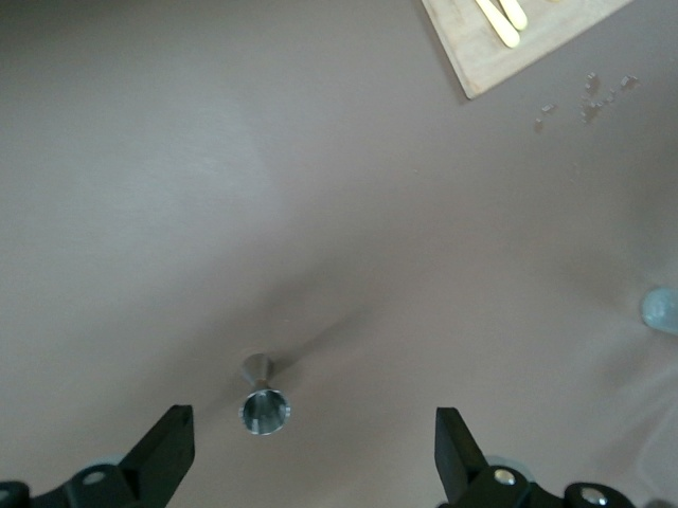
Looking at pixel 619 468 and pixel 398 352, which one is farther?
pixel 619 468

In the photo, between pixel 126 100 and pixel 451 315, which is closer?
pixel 126 100

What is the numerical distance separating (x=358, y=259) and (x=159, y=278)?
9.47 inches

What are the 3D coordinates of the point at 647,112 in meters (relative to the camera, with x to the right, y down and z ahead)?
(0.476, -0.227, 0.633)

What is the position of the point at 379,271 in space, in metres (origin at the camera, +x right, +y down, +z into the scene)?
(0.049, 0.017, 0.544)

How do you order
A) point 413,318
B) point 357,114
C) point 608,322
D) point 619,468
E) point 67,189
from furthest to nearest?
point 619,468, point 608,322, point 413,318, point 357,114, point 67,189

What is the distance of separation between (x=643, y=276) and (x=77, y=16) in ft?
2.82

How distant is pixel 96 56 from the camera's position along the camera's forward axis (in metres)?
0.42

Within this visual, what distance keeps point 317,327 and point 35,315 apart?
0.31 m

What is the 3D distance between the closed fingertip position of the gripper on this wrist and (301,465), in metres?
0.44

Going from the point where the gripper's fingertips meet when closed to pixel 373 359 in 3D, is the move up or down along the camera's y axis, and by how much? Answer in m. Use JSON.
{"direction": "down", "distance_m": 0.075}

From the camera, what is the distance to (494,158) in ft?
1.86

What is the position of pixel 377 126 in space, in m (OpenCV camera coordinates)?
(0.044, -0.167, 0.517)

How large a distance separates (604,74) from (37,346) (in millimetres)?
823

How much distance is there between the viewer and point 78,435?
1.529ft

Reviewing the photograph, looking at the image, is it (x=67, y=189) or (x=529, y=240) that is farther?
(x=529, y=240)

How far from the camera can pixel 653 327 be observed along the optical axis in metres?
0.69

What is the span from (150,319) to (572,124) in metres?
0.63

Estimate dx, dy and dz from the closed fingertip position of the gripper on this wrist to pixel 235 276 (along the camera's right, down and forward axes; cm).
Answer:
(-11.8, -4.0, 32.9)

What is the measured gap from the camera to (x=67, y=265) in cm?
44.1

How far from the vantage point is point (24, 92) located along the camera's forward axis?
16.16 inches

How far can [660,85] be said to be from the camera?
633 mm

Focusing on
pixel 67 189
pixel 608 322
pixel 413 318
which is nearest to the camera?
pixel 67 189

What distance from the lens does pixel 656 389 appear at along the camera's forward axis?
0.72 metres

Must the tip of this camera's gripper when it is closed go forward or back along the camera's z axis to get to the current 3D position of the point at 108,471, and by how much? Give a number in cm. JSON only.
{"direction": "back", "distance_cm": 5.6}

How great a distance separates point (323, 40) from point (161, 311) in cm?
37.1

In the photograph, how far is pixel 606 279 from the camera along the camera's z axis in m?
0.66
